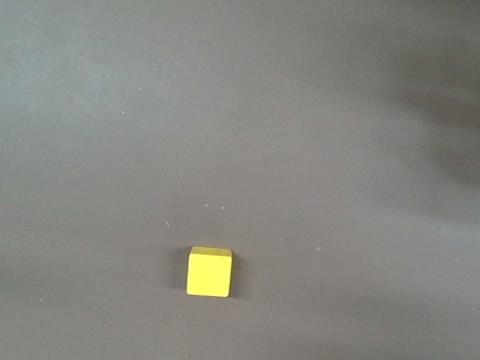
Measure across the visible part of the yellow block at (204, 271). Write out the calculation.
True size: about 5.0 cm
Edges: (187, 270), (230, 273)
Apparent size = sqrt((230 - 187)^2 + (273 - 270)^2) = 43 px
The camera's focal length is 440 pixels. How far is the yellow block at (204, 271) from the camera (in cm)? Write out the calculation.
Depth = focal length * true size / apparent size = 440 * 5.0 / 43 = 51.2 cm
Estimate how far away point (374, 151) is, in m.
0.547
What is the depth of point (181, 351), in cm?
58.7
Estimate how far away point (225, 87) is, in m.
0.530
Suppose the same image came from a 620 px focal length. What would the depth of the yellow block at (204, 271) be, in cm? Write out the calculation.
Depth = focal length * true size / apparent size = 620 * 5.0 / 43 = 72.1 cm
